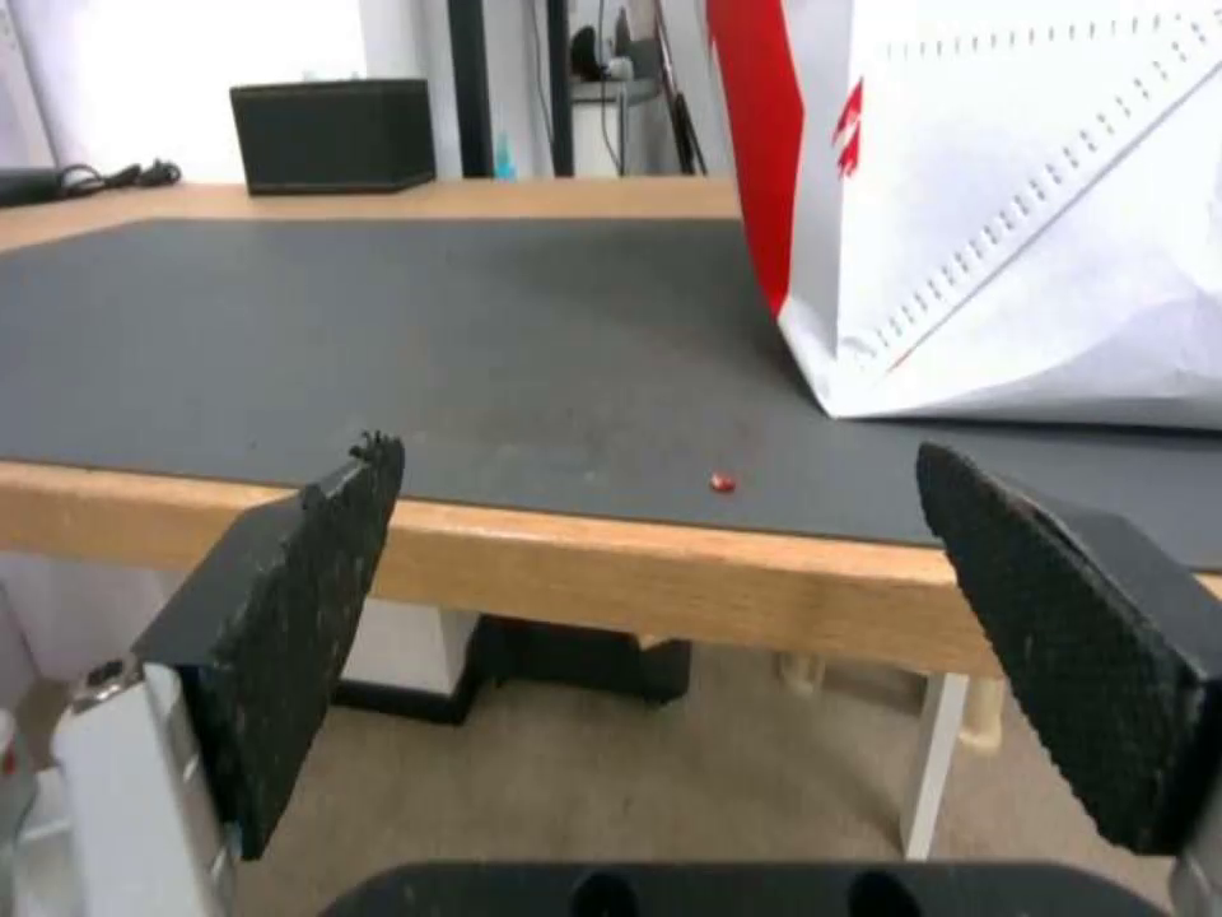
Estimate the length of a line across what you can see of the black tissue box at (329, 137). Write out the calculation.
Actual size ≈ 22.8 cm
Edges: (239, 143), (430, 132)
Apparent size = √((430 − 239)² + (143 − 132)²) = 191 px
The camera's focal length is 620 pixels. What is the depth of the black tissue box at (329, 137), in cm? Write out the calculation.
Depth = focal length × actual size / apparent size = 620 × 22.8 / 191 = 74.0 cm
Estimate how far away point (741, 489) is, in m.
0.222
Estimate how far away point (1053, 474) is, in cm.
21.7
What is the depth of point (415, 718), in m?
1.188
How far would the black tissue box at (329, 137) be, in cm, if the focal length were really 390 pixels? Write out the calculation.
Depth = focal length × actual size / apparent size = 390 × 22.8 / 191 = 46.6 cm
